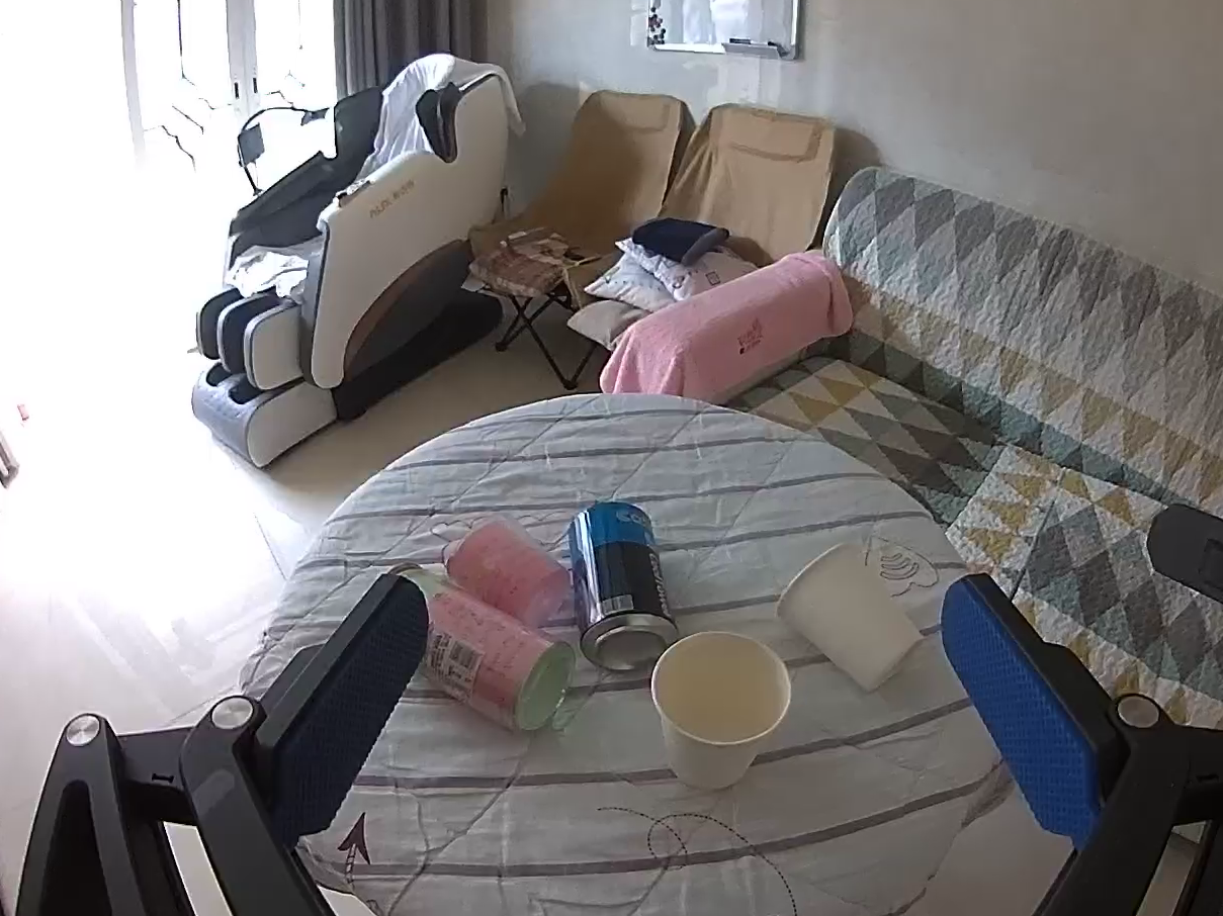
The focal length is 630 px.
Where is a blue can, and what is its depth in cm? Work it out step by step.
Position in the image: (620, 584)
Opposite edges: (575, 593), (661, 577)
Size in the image = √((661 − 575)² + (593 − 577)²) = 87 px
Actual size ≈ 5.9 cm
Depth = focal length × actual size ÷ size in the image = 630 × 5.9 ÷ 87 = 42.7 cm
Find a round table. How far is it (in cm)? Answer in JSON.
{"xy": [592, 876], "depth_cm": 27.1}
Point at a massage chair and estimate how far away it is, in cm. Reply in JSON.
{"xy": [370, 281], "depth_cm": 166.4}
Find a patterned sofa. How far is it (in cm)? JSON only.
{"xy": [1099, 382], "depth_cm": 109.7}
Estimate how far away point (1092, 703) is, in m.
0.067
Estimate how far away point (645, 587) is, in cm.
39.5
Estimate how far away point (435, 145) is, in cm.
180.1
